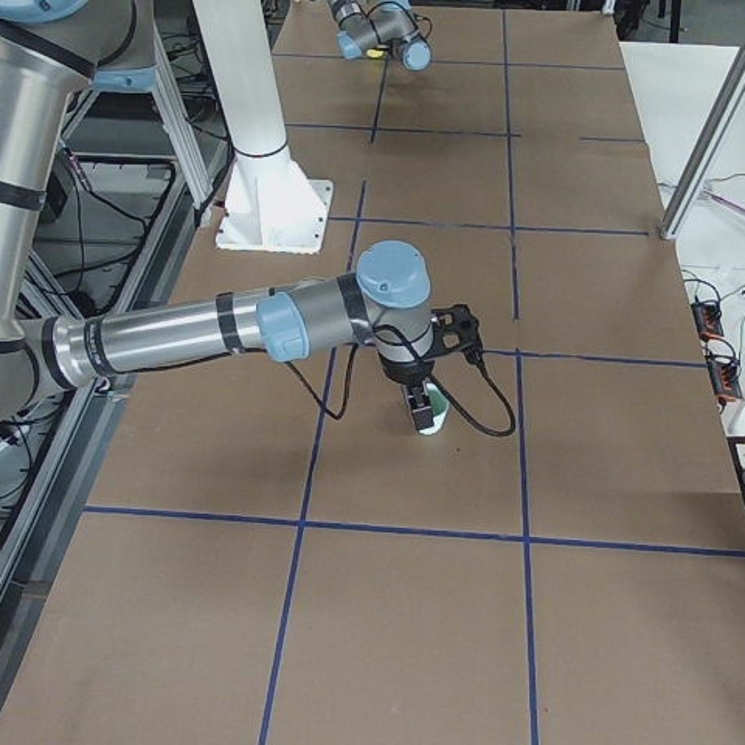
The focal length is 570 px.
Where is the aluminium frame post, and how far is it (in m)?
(730, 115), 1.151 m
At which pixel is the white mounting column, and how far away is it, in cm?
(267, 202), 135.9 cm
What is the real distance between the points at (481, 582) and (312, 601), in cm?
28.3
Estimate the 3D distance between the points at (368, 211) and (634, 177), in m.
0.742
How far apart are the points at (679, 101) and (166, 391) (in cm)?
190.6
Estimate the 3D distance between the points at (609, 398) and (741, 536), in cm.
33.5
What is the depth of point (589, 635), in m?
0.917
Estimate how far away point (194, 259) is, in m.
1.391
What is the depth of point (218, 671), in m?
0.888
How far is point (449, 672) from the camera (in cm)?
88.8
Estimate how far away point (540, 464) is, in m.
1.088
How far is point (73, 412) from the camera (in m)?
1.982
